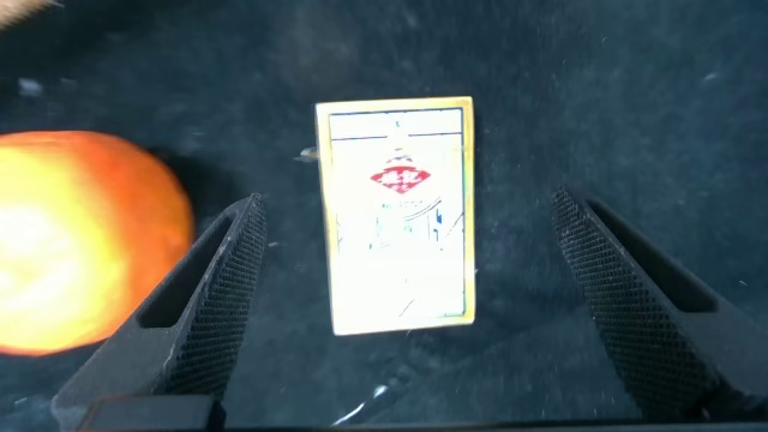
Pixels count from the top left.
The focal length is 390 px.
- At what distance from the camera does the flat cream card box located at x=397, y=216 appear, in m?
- approximately 0.160 metres
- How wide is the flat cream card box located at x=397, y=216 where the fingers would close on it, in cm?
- approximately 6.1 centimetres
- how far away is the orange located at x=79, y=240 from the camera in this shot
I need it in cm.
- approximately 10.7 centimetres
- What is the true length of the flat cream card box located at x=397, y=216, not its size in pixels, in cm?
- approximately 9.7 centimetres
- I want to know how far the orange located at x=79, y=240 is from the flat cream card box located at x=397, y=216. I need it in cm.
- approximately 10.6 centimetres
